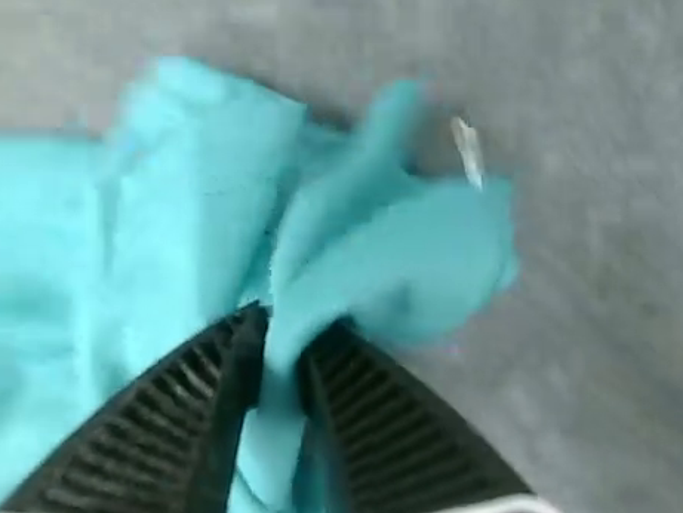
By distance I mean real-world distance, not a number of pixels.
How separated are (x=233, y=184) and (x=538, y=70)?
9.2cm

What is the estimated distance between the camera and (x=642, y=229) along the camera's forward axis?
196mm

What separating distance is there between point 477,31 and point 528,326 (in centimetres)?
8.8

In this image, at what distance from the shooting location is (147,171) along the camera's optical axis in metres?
0.195

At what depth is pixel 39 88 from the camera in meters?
0.208

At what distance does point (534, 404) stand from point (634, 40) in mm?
109

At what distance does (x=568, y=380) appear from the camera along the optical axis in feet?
0.678

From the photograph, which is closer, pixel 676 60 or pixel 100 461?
pixel 100 461

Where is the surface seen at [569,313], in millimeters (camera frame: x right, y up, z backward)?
(67, -17, -203)

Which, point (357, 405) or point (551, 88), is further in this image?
point (551, 88)

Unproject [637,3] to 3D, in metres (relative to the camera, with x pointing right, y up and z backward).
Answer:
(0.082, 0.070, -0.186)

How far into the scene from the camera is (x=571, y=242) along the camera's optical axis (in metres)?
0.199

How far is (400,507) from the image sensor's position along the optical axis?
0.085 m

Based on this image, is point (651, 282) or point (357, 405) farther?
point (651, 282)

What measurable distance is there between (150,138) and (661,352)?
163 millimetres

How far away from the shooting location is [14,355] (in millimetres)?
232

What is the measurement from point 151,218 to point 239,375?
0.089 meters

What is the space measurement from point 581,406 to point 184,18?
0.549 feet

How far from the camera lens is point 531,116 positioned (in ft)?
0.636

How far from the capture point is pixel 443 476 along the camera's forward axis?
0.089 metres

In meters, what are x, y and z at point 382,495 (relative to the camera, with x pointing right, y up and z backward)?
(0.005, -0.030, -0.086)
